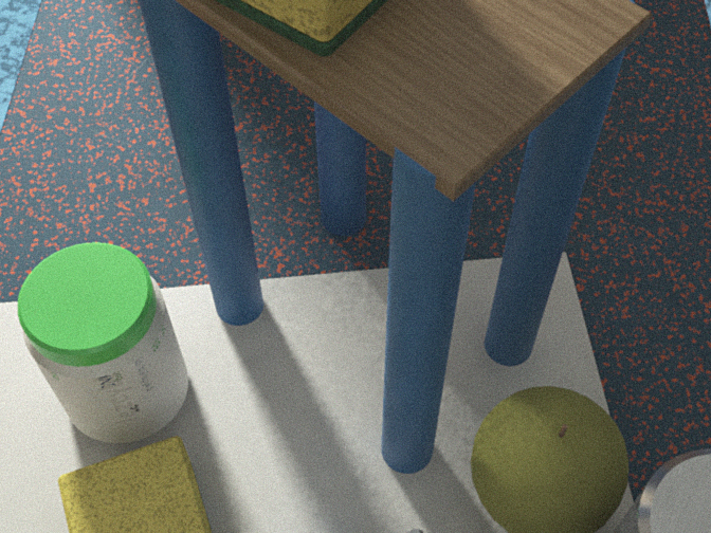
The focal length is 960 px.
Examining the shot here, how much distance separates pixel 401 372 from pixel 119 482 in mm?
159

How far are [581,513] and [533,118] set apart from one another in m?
0.215

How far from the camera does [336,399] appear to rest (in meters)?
0.540

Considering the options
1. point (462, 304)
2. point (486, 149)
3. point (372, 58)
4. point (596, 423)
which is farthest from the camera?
point (462, 304)

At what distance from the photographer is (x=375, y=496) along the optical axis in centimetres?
50.9

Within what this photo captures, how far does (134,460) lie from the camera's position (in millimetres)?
483

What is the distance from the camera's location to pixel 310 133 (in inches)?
25.54

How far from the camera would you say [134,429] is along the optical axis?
510 millimetres

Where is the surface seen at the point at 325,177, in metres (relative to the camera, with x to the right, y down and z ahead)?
(-0.017, -0.052, 0.559)

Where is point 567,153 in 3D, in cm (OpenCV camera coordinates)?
(8.7, -4.6, 39.2)

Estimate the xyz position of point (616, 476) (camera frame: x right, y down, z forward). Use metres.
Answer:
(0.124, 0.100, 0.451)

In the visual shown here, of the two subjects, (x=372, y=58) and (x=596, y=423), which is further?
(x=596, y=423)

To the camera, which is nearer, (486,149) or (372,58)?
(486,149)

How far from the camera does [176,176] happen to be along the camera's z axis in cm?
62.9

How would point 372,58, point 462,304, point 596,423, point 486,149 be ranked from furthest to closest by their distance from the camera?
1. point 462,304
2. point 596,423
3. point 372,58
4. point 486,149

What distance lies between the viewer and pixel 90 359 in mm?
447

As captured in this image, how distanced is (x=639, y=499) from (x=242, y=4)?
0.838 feet

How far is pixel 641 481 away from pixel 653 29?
35.7 centimetres

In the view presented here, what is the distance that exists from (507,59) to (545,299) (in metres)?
0.195

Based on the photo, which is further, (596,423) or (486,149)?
(596,423)

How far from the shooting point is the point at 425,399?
440mm

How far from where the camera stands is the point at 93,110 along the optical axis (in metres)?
0.661

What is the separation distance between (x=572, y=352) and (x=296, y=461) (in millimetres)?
171
